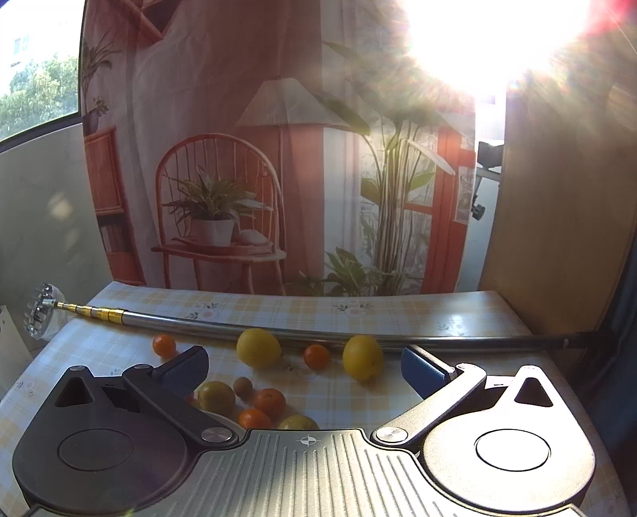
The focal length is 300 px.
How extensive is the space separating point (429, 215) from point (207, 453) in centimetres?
75.2

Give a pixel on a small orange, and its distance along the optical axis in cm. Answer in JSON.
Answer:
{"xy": [317, 356], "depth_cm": 39.3}

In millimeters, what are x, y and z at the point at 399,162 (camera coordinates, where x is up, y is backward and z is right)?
(279, -655, 226)

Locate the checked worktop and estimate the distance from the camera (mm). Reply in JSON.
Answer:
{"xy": [398, 314], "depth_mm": 508}

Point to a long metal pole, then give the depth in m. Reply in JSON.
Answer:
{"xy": [279, 334], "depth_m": 0.430}

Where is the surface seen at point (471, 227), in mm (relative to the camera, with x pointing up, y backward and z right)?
(160, -830, 527)

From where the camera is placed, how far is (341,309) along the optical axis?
535mm

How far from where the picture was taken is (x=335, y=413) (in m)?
0.34

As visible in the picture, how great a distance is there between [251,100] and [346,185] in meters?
0.33

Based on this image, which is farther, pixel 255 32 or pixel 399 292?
pixel 399 292

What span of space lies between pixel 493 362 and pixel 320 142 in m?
0.60

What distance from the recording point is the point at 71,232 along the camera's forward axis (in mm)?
1015

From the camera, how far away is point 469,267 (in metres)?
0.75

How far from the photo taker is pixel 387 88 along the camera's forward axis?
57.5 centimetres

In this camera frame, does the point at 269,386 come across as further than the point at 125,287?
No

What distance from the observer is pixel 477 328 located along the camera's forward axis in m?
0.46

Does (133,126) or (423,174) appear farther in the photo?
(133,126)

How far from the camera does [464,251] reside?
0.72 m

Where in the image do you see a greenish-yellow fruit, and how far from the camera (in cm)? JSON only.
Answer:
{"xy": [216, 396], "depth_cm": 31.3}

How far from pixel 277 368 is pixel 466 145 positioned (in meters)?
0.65

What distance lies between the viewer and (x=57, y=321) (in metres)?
0.55
